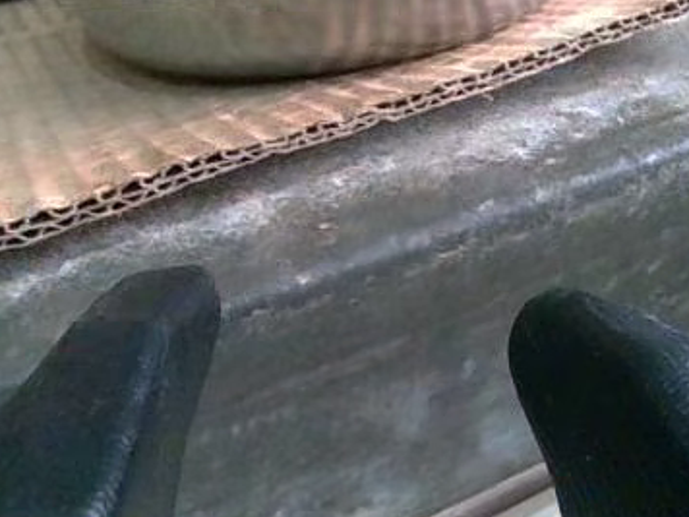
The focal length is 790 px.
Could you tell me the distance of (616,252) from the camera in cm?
16.2

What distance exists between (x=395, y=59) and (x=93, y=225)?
3.15 inches

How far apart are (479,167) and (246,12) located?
59 millimetres

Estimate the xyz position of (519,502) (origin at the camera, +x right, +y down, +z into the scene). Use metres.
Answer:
(0.042, 0.059, 0.193)

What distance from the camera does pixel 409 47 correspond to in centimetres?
17.9

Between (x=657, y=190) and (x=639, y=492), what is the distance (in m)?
0.10

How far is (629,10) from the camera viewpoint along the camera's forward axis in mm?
185

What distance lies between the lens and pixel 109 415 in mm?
66

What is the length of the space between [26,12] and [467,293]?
0.20 metres

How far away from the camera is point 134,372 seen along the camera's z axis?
0.236 feet

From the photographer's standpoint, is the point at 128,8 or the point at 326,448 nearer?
the point at 326,448

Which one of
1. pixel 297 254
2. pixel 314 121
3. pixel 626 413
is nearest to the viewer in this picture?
pixel 626 413

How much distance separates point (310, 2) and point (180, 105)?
40 mm

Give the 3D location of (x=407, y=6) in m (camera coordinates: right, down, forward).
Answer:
(0.013, -0.054, 0.167)

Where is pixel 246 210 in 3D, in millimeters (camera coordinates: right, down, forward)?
(-19, -9, 147)

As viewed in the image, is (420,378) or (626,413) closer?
(626,413)

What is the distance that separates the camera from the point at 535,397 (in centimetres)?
9.9

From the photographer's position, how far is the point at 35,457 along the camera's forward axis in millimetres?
62

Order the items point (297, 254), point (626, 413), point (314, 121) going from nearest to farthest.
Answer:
point (626, 413) → point (297, 254) → point (314, 121)

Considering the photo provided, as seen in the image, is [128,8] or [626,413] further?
[128,8]

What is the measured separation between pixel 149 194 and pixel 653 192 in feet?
0.32

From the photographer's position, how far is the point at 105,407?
0.07 meters

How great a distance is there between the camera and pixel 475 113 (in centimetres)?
17.5
